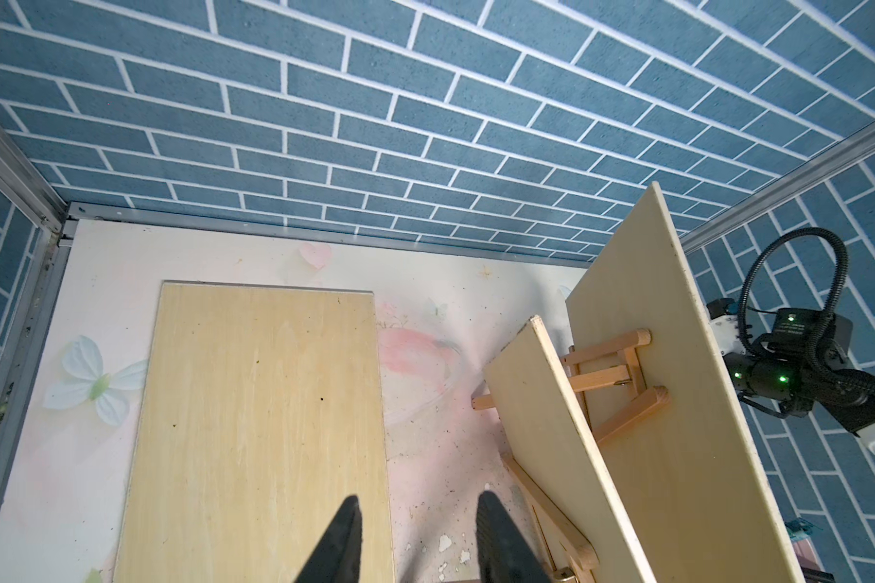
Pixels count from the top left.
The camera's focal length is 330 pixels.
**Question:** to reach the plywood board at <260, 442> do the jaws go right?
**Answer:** nope

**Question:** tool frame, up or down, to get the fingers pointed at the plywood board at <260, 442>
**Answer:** down

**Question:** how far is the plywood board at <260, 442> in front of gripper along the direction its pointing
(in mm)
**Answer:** 248 millimetres

